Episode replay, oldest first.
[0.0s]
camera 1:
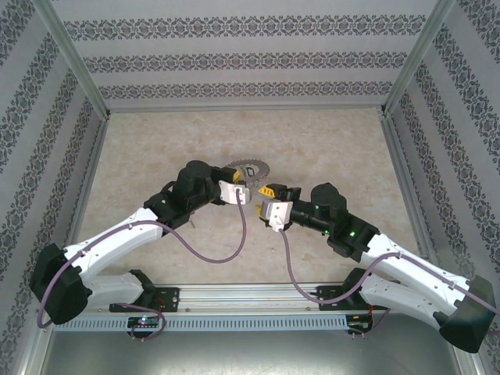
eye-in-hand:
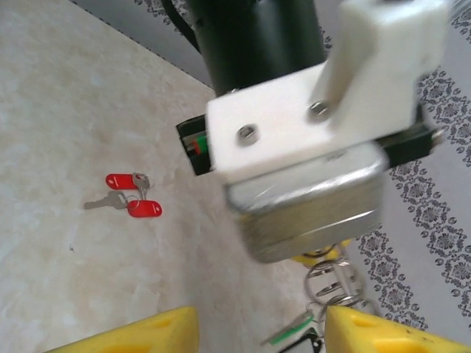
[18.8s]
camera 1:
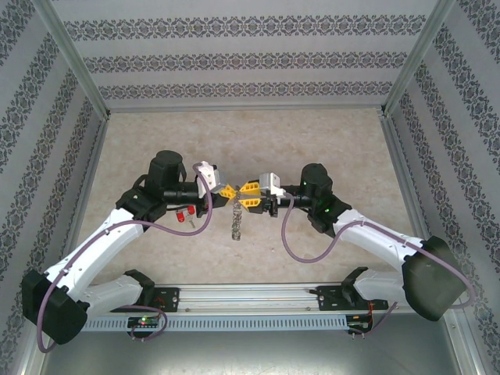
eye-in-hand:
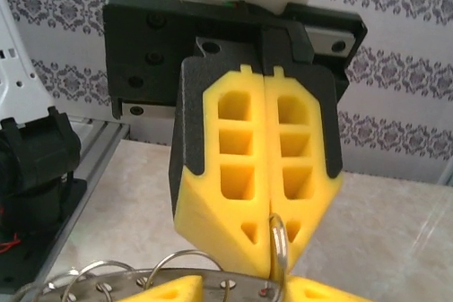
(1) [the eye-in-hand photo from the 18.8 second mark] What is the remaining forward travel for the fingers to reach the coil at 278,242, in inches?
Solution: 0.4 inches along the approach axis.
